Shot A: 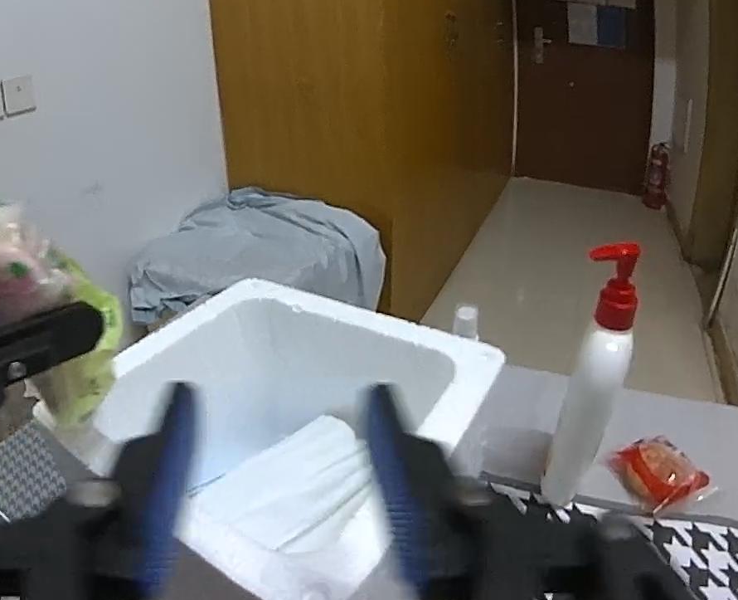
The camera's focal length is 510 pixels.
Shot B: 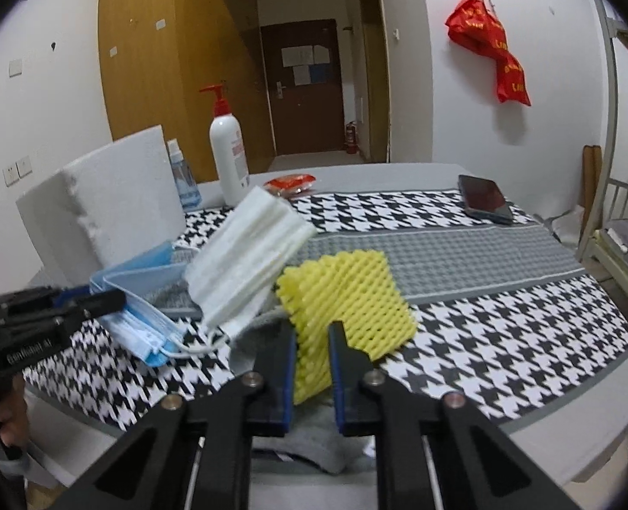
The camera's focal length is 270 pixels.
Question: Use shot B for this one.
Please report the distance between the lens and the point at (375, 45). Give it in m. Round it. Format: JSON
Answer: {"estimate_m": 2.0}

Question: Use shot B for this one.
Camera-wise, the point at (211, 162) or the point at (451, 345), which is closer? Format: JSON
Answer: {"estimate": "point at (451, 345)"}

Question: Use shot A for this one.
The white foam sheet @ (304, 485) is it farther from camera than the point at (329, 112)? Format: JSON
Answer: {"estimate": false}

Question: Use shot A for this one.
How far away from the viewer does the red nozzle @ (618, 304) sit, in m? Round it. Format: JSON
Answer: {"estimate_m": 0.3}

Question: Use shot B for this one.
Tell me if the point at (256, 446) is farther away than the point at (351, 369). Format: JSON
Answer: {"estimate": true}

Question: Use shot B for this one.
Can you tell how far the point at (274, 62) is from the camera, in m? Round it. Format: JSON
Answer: {"estimate_m": 2.9}

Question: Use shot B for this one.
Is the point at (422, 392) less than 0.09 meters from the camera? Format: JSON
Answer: {"estimate": false}

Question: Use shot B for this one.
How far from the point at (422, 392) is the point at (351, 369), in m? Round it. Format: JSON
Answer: {"estimate_m": 0.1}

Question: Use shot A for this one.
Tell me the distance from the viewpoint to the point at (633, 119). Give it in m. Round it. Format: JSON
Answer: {"estimate_m": 3.1}

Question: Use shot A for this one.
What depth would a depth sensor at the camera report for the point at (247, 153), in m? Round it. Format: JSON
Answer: {"estimate_m": 1.6}

